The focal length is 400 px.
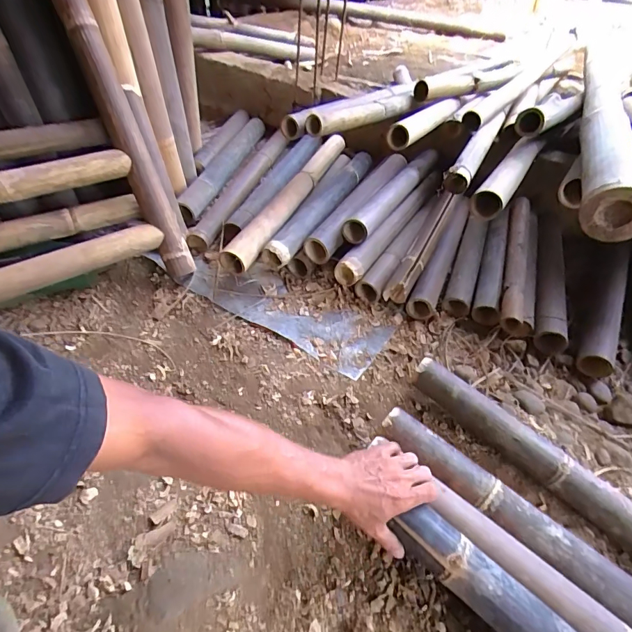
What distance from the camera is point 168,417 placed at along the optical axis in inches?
13.24

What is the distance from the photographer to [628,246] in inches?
38.45

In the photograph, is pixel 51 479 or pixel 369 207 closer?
pixel 51 479

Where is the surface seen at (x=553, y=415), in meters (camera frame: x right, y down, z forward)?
(0.431, 0.182, 0.728)

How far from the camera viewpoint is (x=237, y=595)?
0.49 meters

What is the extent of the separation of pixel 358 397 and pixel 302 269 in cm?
34.0

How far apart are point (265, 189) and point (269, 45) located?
0.80 m

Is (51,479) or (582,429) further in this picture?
(582,429)

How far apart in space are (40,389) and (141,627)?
383 millimetres

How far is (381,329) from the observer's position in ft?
2.79

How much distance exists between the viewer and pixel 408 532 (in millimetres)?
488

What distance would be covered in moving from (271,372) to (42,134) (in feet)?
2.08

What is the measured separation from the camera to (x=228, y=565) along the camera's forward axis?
0.51 metres

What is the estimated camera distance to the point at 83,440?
27.0 cm

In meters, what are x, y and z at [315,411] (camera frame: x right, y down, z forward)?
(-0.001, 0.164, 0.689)

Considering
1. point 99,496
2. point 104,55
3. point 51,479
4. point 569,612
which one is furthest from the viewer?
point 104,55

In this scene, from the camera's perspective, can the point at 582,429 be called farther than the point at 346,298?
No

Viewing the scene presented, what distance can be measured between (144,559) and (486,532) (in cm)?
44.1

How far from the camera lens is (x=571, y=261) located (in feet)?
3.41

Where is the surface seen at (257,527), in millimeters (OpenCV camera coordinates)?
(-81, 295, 560)

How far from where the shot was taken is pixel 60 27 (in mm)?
698

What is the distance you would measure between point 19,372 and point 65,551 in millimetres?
406

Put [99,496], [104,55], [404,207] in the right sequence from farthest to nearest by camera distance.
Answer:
1. [404,207]
2. [104,55]
3. [99,496]
